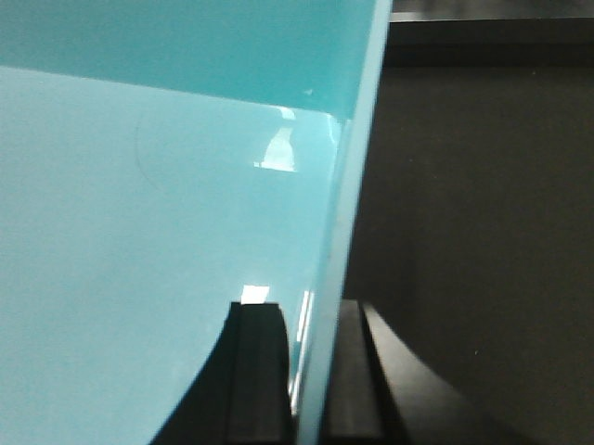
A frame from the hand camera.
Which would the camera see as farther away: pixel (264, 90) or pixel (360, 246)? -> pixel (360, 246)
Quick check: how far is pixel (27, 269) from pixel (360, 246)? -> roughly 16.0 inches
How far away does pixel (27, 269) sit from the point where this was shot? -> roughly 8.0 inches
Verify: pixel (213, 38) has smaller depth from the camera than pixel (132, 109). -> yes
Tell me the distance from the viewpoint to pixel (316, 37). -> roughly 7.0 inches
